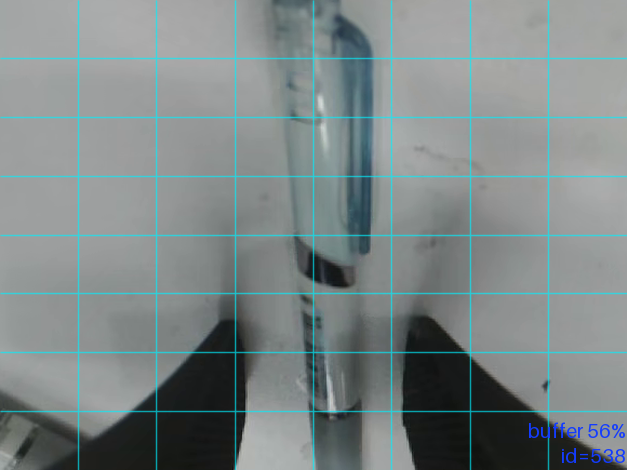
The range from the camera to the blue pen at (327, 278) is 4.0 in.
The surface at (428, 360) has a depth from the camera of 3.8 in.
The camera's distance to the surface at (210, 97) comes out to 3.7 in.
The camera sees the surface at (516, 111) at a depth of 3.8 in.
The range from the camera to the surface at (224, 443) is 3.9 in.
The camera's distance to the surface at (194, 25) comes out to 3.5 in.
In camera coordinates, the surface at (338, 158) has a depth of 3.6 in.
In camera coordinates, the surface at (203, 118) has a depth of 3.8 in.
